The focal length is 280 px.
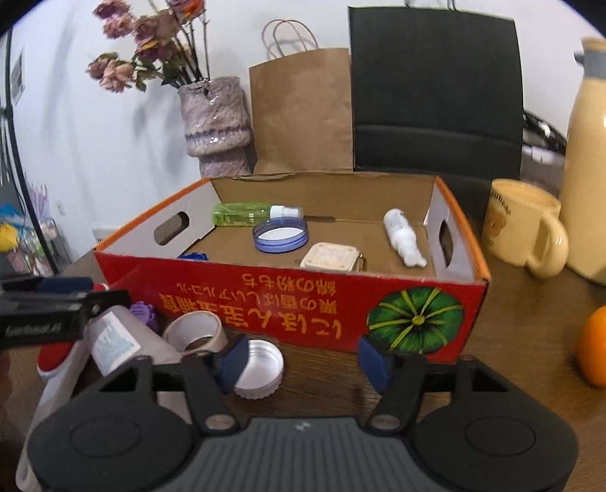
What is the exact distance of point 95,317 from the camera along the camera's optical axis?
145 millimetres

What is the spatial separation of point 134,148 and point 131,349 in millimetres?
831

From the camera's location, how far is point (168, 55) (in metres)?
0.329

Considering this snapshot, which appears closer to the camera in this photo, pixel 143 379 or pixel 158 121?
pixel 143 379

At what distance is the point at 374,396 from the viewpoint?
16.0 centimetres

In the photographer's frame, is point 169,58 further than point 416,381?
Yes

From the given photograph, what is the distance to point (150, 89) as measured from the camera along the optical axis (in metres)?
0.556

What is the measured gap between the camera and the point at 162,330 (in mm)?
225

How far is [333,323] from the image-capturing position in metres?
0.176

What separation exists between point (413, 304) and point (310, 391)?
84mm

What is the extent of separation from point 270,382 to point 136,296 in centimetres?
16.1

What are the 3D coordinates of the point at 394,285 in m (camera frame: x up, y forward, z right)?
(-0.007, 0.146, 0.048)

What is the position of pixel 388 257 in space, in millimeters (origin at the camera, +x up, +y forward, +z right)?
(17, 288, 89)

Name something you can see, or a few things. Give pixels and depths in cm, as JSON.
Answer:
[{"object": "white cap", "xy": [260, 369], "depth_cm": 17.5}]

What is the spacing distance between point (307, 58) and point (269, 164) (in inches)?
8.45

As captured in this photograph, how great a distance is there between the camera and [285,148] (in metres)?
0.465

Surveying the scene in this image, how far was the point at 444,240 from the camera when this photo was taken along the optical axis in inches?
9.55

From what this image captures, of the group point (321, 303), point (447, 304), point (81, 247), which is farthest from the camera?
point (81, 247)
